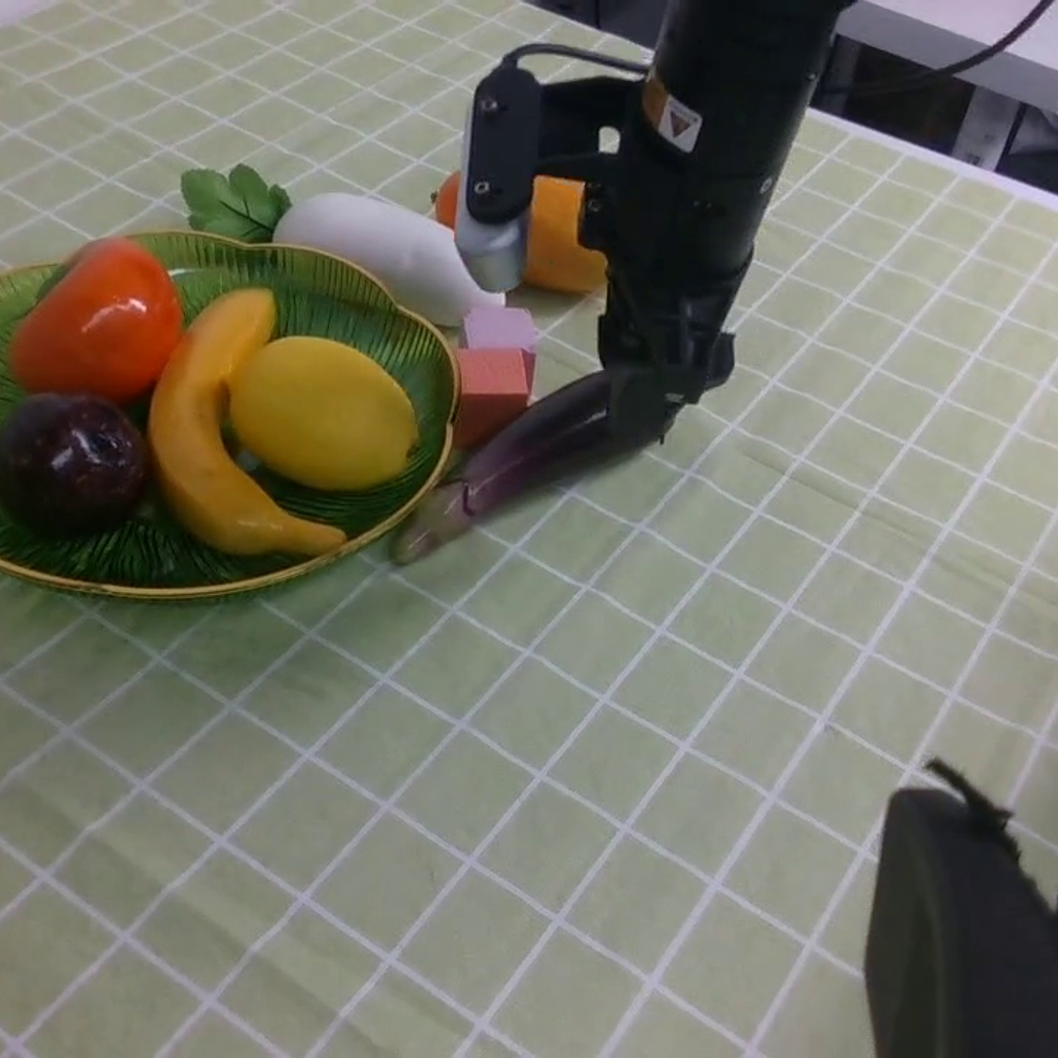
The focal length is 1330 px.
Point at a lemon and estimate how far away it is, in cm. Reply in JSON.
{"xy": [326, 428], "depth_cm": 56.6}
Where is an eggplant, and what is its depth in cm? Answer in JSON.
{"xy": [562, 443], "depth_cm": 59.4}
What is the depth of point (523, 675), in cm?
56.8
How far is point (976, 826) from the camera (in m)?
0.106
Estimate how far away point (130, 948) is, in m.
0.461
